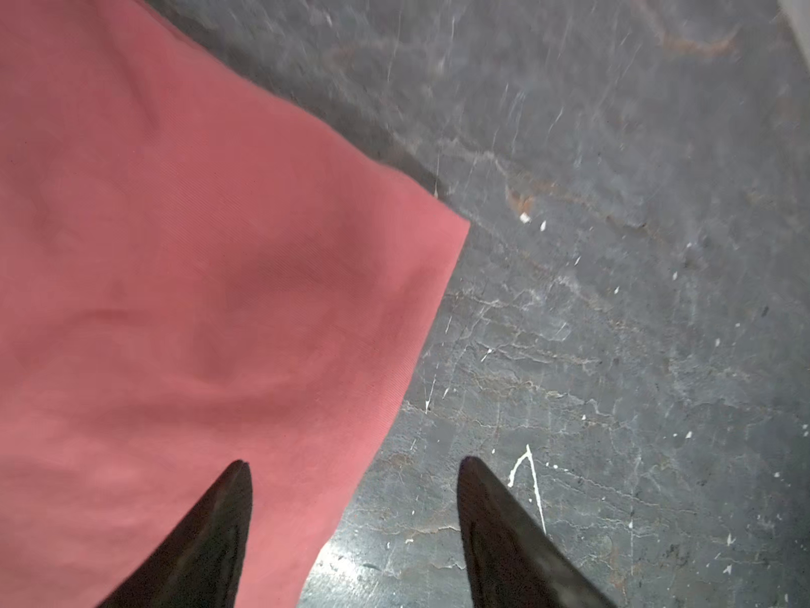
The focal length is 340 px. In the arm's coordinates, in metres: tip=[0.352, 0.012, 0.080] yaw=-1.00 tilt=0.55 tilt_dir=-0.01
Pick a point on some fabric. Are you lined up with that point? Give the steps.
Fabric: pixel (157, 277)
Going straight down, the gripper lands at: (305, 405)
Gap right in the picture ≈ -0.060 m
Gap up in the picture ≈ 0.055 m
Picture right, in the arm's axes = (cos(yaw), sin(yaw)) = (cos(-1.00), sin(-1.00)) = (0.540, -0.841)
Picture up, in the arm's axes = (-sin(yaw), cos(yaw)) = (0.841, 0.540)
Move = gap right × picture right + gap up × picture up = -0.060 × (0.540, -0.841) + 0.055 × (0.841, 0.540) = (0.014, 0.080) m
New position = tip + move = (0.352, 0.012) + (0.014, 0.080) = (0.366, 0.092) m
Length of the move = √(0.014² + 0.080²) = 0.081 m
Lined up (within 0.02 m)? 0.081 ≥ 0.02, so no
